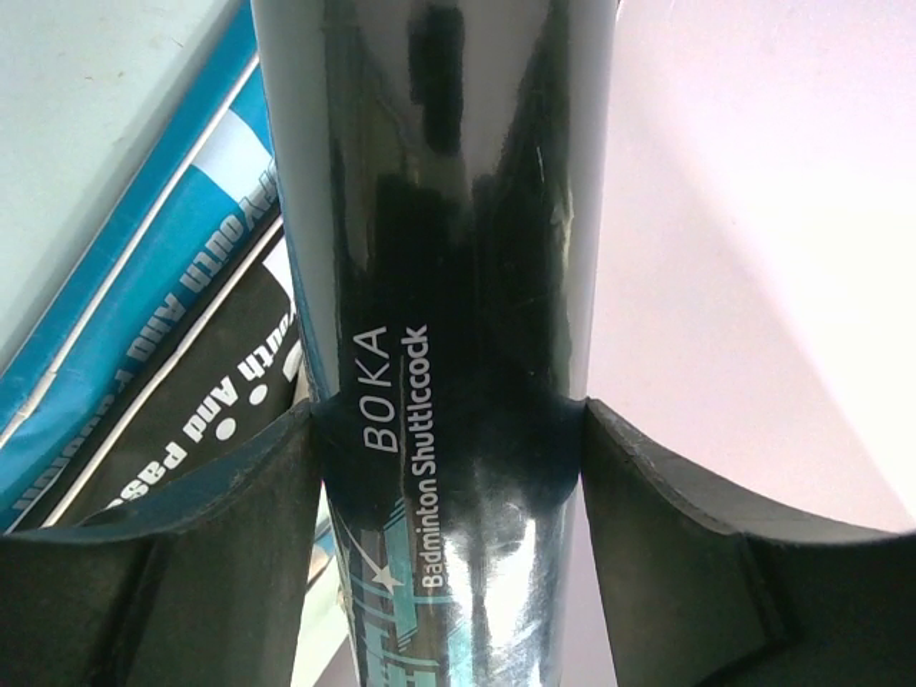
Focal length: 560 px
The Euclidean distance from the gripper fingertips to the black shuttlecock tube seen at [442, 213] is 7.0 cm.
